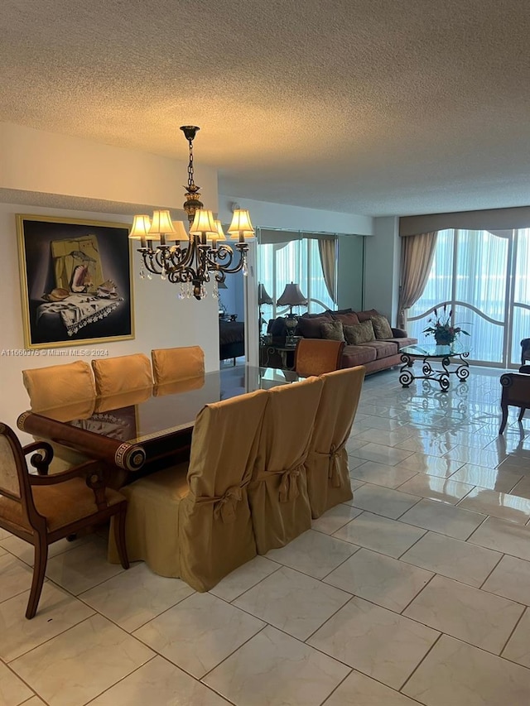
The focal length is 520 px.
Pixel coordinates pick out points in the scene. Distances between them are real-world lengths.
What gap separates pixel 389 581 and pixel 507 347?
6924 mm

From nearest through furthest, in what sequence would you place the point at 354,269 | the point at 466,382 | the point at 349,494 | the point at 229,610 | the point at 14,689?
the point at 14,689 < the point at 229,610 < the point at 349,494 < the point at 466,382 < the point at 354,269

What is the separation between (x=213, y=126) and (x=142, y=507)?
2.45m

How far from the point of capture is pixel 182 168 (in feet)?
15.0

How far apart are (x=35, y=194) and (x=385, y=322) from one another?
6.53m

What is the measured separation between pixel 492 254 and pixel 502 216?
0.67 metres

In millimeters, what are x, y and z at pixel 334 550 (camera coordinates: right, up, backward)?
(398, -1139, -2986)

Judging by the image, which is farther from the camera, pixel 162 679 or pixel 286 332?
pixel 286 332

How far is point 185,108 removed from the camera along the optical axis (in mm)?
3082

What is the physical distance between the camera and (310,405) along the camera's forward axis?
2986 millimetres

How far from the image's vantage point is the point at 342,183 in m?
5.84

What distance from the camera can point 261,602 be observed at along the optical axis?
2514 mm

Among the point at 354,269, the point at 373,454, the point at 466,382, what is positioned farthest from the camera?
the point at 354,269

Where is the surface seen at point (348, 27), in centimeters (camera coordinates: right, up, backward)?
(34, 132, -210)

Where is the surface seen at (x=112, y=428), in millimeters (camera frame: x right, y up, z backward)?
(-828, -408, -2812)

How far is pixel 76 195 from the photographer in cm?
381

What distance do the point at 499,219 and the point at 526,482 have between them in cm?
550

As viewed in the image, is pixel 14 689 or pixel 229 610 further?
pixel 229 610

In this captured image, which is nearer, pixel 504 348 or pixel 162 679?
pixel 162 679

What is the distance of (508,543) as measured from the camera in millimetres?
3057

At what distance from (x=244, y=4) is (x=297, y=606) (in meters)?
2.57

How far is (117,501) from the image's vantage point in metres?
2.76

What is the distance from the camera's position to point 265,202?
24.3 feet
